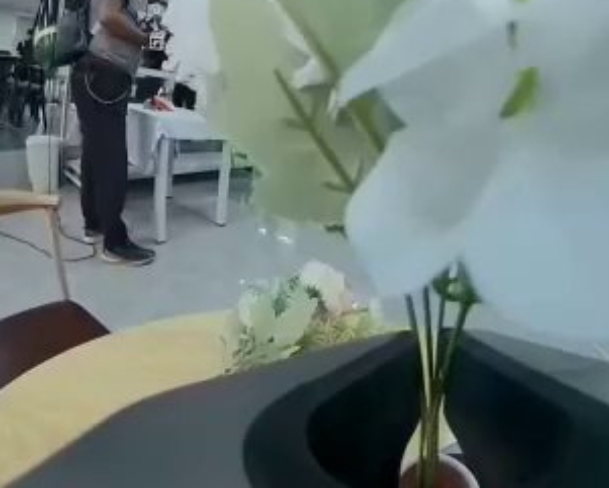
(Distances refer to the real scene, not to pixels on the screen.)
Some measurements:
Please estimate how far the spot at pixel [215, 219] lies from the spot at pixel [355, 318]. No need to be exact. roughly 233 cm
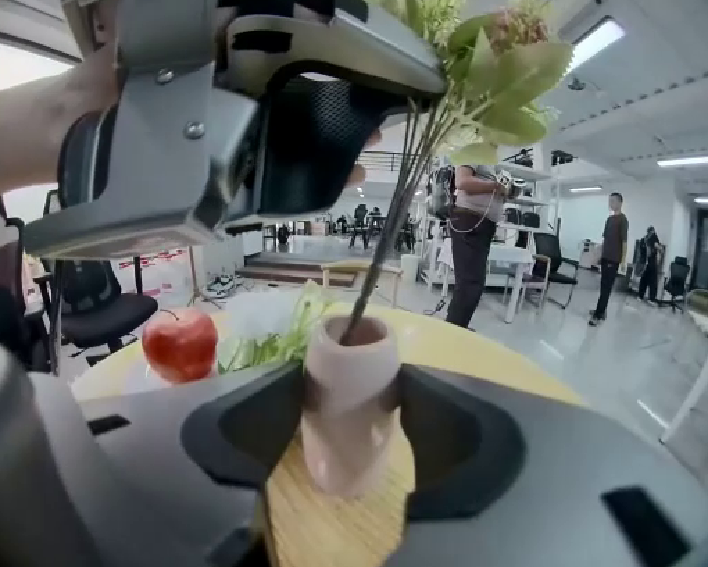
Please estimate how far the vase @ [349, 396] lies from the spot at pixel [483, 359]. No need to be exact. roughly 28 cm
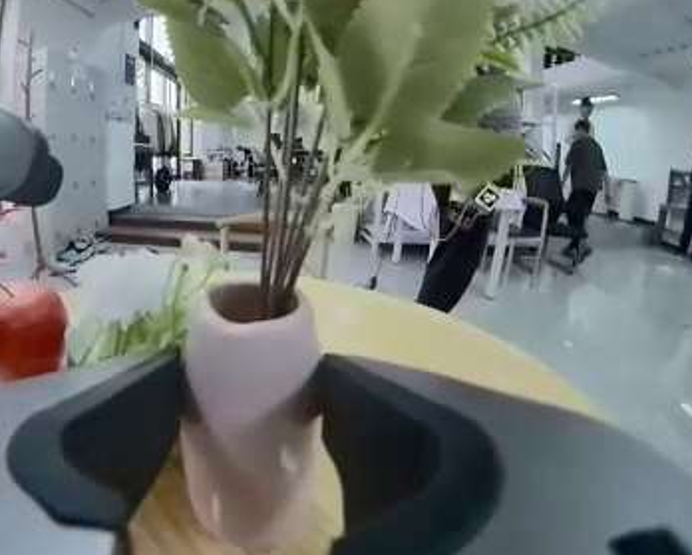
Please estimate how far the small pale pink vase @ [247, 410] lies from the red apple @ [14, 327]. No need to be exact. roughly 17 cm
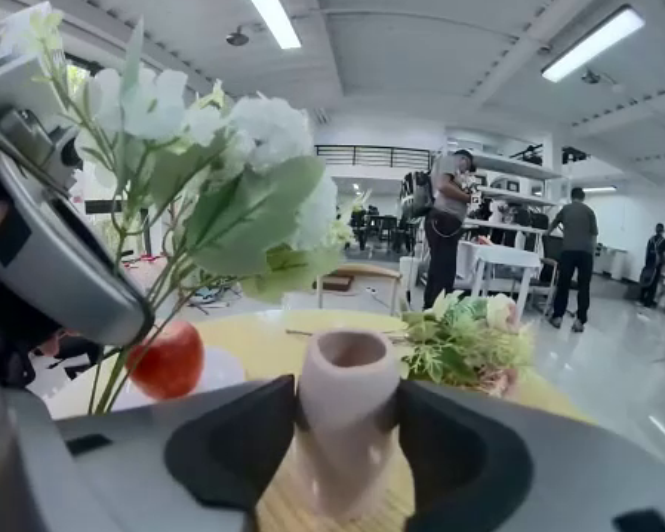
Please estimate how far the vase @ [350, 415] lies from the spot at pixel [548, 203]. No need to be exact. roughly 375 cm
